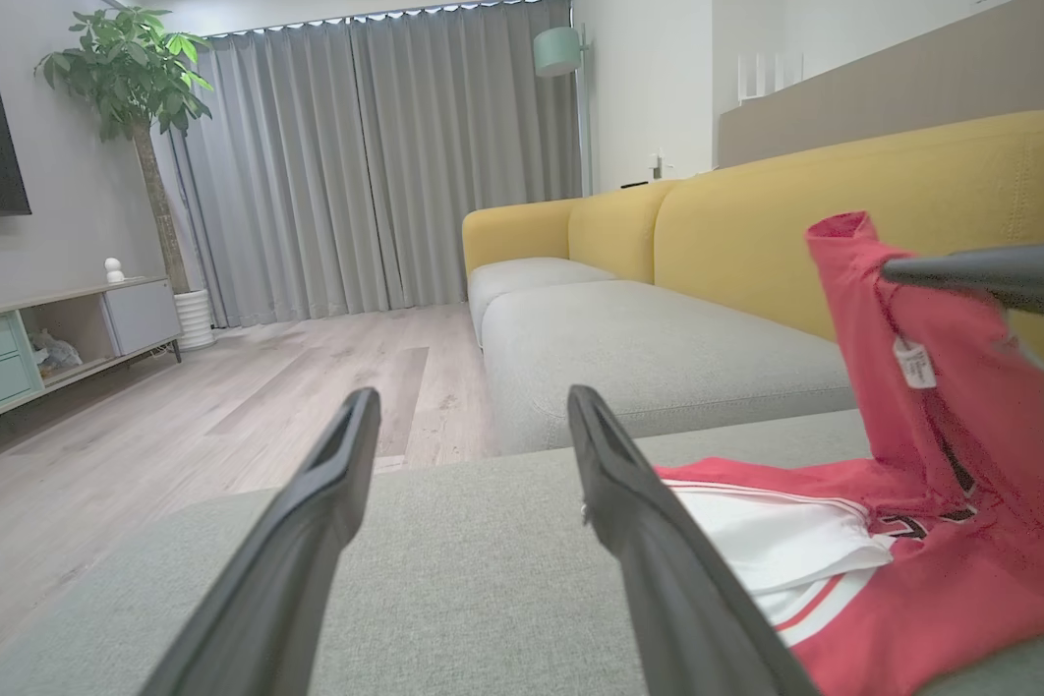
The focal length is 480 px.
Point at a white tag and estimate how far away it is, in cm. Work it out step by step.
Position in the image: (909, 353)
Endpoints: (905, 339), (926, 389)
Apparent size = sqrt((926 - 905)^2 + (389 - 339)^2) = 54 px
Actual size: about 2.6 cm
Distance from the camera = focal length * actual size / apparent size = 480 * 2.6 / 54 = 23.1 cm
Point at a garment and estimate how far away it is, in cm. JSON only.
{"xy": [970, 488], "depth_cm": 24.0}
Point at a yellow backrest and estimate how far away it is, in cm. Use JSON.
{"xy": [984, 183], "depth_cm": 57.4}
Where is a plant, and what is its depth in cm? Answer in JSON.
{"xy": [128, 73], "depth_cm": 241.2}
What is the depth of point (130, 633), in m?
0.29
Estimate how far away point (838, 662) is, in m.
0.20
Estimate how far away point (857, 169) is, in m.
0.78
